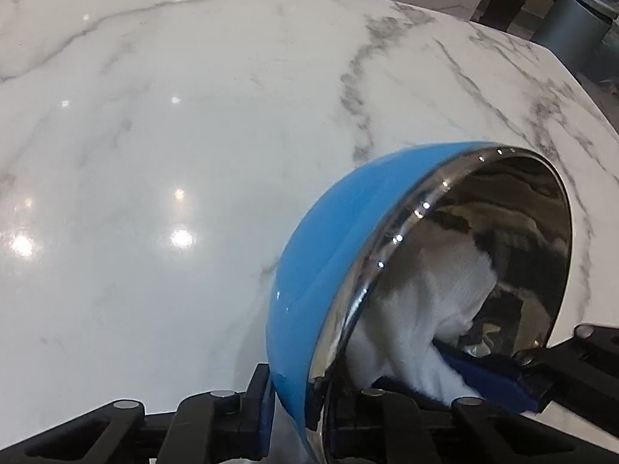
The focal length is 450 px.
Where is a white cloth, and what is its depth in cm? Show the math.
Location: (432, 290)
Edge pixels: (408, 385), (438, 226)
Apparent size = sqrt((438 - 408)**2 + (385 - 226)**2) = 162 px
Physical size ~ 5.9 cm
Depth = focal length * physical size / apparent size = 450 * 5.9 / 162 = 16.4 cm
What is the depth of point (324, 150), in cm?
26.8
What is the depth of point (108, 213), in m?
0.21
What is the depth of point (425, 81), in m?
0.35
